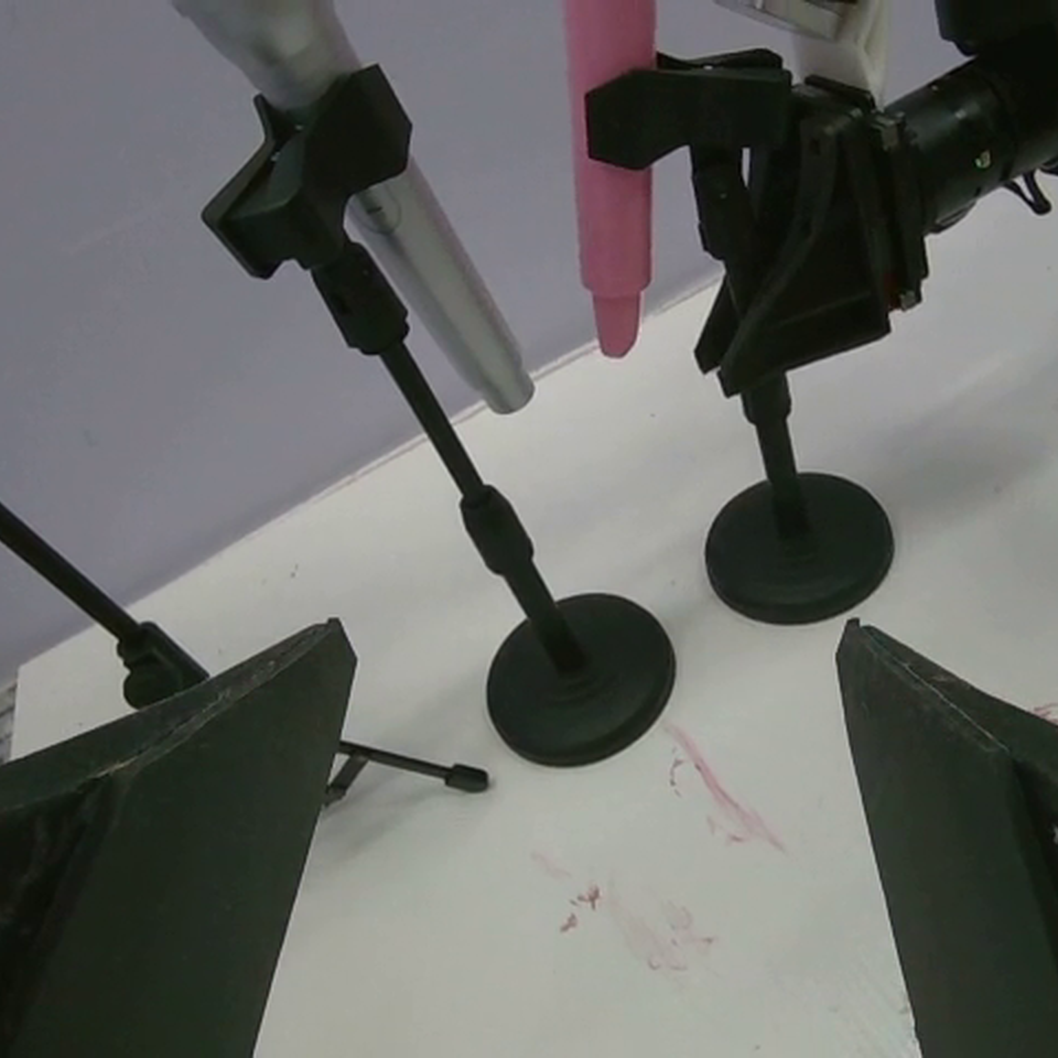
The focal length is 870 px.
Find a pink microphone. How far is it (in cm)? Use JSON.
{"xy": [611, 34], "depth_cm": 30.2}
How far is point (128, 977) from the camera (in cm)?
8.5
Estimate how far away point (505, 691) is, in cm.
48.8
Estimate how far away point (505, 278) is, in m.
0.691
